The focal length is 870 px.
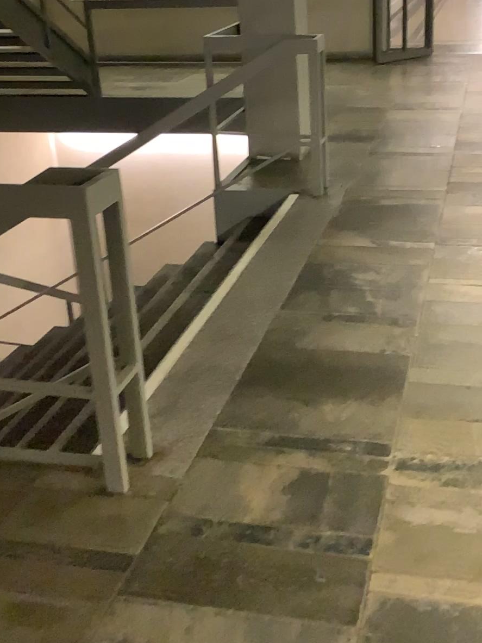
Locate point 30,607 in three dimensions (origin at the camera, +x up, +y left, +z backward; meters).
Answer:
(-0.67, 0.49, -2.14)

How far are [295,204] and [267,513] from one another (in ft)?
9.13

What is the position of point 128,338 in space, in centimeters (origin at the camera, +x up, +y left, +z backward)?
(-5, 32, -250)

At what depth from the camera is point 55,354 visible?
4336mm

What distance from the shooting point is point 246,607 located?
82.3 inches

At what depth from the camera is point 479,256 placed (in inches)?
158

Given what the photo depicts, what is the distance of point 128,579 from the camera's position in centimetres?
221

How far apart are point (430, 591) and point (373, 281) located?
1956 millimetres

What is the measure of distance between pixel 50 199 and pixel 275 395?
1.10 m

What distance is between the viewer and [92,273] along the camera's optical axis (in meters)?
2.38

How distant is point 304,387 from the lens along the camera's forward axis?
9.96 ft

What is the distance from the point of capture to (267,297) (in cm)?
378

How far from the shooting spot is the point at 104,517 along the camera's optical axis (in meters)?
2.44

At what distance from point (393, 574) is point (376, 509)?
0.87 feet

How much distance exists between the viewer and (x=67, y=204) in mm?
2286

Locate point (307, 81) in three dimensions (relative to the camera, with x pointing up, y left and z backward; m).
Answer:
(1.35, -0.37, -4.78)
